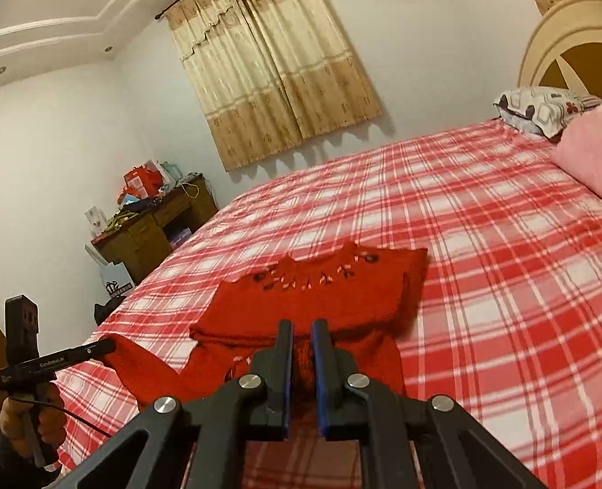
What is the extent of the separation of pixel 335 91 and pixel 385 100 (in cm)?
39.9

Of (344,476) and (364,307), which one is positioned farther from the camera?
(364,307)

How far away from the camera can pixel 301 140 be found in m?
2.239

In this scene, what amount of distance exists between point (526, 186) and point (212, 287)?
2.614ft

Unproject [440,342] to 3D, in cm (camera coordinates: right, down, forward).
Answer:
(16.4, 11.3, 28.0)

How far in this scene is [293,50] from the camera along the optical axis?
1.842 m

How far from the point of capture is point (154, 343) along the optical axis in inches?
20.83

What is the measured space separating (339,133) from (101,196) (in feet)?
7.430

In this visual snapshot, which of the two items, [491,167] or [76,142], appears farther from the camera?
[76,142]

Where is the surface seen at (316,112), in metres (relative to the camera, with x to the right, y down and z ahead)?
(0.127, -1.087, 2.089)

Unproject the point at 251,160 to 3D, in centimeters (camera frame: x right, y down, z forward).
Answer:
(-46.2, -78.8, 248.7)

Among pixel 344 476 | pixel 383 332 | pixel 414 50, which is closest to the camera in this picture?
pixel 344 476

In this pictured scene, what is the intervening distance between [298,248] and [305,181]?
0.662 meters

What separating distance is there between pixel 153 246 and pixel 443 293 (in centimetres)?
218.8

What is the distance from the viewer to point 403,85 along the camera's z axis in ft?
5.713

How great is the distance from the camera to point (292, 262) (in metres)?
0.593

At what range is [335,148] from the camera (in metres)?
2.248

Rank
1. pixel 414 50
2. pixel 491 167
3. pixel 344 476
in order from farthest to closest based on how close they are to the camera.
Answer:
1. pixel 414 50
2. pixel 491 167
3. pixel 344 476

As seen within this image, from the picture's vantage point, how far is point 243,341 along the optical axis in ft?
1.339

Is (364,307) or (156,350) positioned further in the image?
(156,350)

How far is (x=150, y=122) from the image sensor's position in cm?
255.5

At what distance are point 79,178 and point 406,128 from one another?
287.8 centimetres

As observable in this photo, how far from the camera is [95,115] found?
207.0 cm
